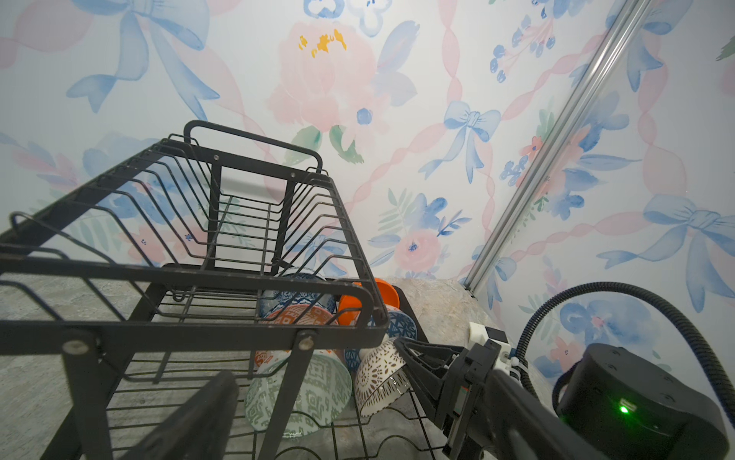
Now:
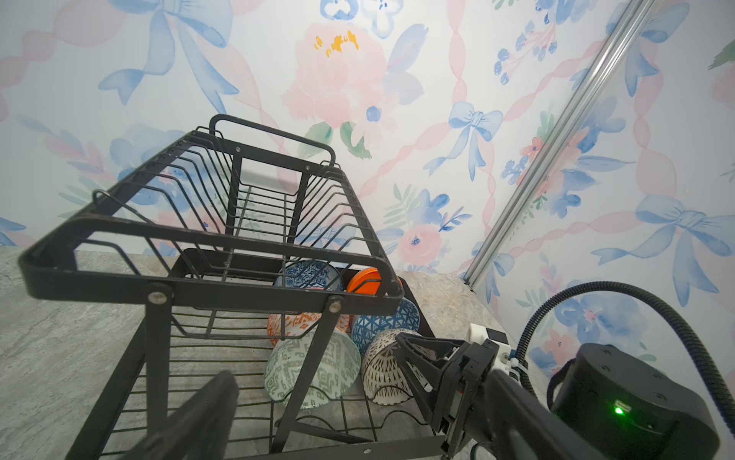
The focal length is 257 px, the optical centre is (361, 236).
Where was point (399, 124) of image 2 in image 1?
[391, 126]
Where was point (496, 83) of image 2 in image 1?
[493, 81]
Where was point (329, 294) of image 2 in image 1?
[298, 329]
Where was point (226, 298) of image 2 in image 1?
[171, 340]
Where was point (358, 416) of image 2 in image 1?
[351, 442]
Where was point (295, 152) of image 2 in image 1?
[283, 158]
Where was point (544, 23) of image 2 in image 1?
[541, 18]
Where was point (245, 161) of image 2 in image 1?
[224, 170]
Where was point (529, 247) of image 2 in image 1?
[531, 250]
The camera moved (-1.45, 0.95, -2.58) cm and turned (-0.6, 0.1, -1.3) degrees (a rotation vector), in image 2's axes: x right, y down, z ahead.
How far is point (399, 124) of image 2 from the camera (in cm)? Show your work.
Same point in image 1: (391, 126)
Lens distortion: small
Corrected for the turn = (391, 126) rotated by (0.6, -0.1, 1.3) degrees = (393, 124)
Shift in x = 393 - 399 = -6 px, too small to triangulate
Estimated depth: about 52.1 cm
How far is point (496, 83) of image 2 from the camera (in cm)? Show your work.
Same point in image 1: (493, 81)
Lens distortion: small, but non-square pixels can throw off triangulation
Estimated depth: about 54.2 cm
